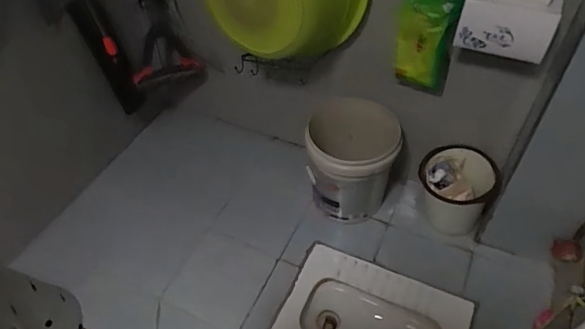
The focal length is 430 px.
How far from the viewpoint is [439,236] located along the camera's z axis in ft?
5.32

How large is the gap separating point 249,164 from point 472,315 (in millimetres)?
1018

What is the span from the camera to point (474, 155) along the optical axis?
1.48m

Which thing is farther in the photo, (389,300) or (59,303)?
(389,300)

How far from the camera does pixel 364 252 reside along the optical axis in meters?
1.53

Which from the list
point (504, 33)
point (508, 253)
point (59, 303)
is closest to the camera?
point (59, 303)

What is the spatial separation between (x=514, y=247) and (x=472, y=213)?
0.17m

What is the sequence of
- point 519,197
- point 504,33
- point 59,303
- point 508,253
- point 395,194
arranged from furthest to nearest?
point 395,194
point 508,253
point 519,197
point 504,33
point 59,303

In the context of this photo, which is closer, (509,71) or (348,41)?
(509,71)

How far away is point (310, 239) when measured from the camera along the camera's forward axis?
1594 millimetres

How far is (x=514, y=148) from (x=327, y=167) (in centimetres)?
62.7

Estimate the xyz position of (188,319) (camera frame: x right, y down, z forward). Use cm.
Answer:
(-33.9, 50.5, 141.3)

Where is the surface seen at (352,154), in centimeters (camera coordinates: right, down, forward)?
(23.2, -3.8, 167.3)

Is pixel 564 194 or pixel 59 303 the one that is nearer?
pixel 59 303

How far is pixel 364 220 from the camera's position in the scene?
1609mm

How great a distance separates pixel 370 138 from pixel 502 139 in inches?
17.27

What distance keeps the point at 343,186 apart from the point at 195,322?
65.9 centimetres

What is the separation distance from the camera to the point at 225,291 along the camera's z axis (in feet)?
4.91

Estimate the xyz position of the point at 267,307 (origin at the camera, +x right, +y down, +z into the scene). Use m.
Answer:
(-0.082, 0.473, 1.433)

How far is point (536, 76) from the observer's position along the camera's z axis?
1187 mm

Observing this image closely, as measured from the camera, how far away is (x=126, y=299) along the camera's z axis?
145.0 cm

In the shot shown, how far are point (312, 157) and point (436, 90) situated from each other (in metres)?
0.45

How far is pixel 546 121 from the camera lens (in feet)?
3.77
